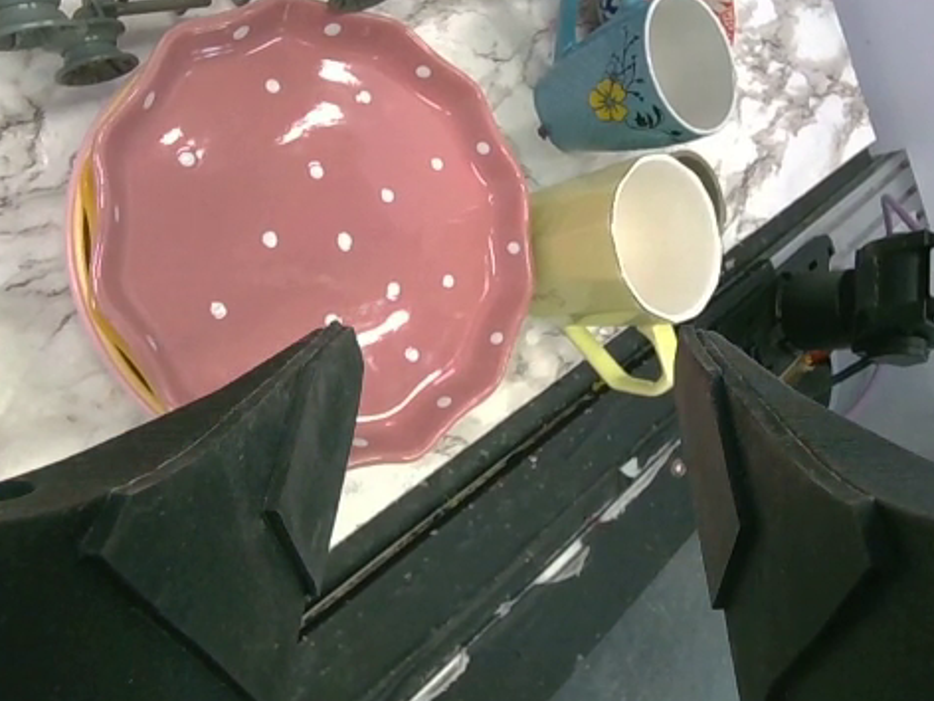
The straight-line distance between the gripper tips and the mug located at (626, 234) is two hundred forty-four millimetres.
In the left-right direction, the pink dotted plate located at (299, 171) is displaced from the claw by ninety-eight millimetres to the left.
